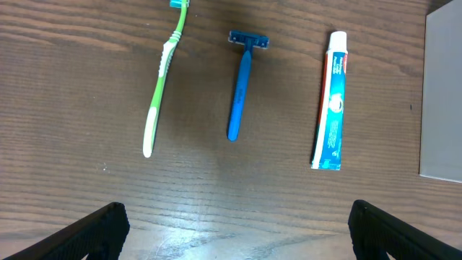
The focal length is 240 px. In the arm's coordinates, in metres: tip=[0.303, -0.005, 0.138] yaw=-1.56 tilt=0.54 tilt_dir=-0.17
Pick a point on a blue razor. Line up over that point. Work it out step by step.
Blue razor: pixel (250, 40)
Going straight down, the gripper lands at: (216, 174)
Gap right in the image ≈ 0.032 m
Gap up in the image ≈ 0.137 m
Image right, in the arm's axes = (cos(yaw), sin(yaw)) = (cos(-1.56), sin(-1.56)) = (0.011, -1.000)
Image up, in the arm's axes = (-sin(yaw), cos(yaw)) = (1.000, 0.011)
Move = gap right × image right + gap up × image up = 0.032 × (0.011, -1.000) + 0.137 × (1.000, 0.011) = (0.137, -0.030) m
Goal = tip + move = (0.303, -0.005) + (0.137, -0.030) = (0.440, -0.035) m
Length of the move = √(0.137² + (-0.030)²) = 0.140 m
Already lined up (within 0.02 m)? 0.140 ≥ 0.02, so no
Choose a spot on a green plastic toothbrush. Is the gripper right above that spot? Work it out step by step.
Green plastic toothbrush: pixel (169, 48)
Going straight down, the gripper lands at: (216, 174)
Gap right in the image ≈ -0.050 m
Gap up in the image ≈ 0.127 m
Image right, in the arm's axes = (cos(yaw), sin(yaw)) = (cos(-1.56), sin(-1.56)) = (0.011, -1.000)
Image up, in the arm's axes = (-sin(yaw), cos(yaw)) = (1.000, 0.011)
Move = gap right × image right + gap up × image up = -0.050 × (0.011, -1.000) + 0.127 × (1.000, 0.011) = (0.126, 0.051) m
Goal = tip + move = (0.303, -0.005) + (0.126, 0.051) = (0.429, 0.046) m
Length of the move = √(0.126² + 0.051²) = 0.136 m
Lined up (within 0.02 m)? 0.136 ≥ 0.02, so no
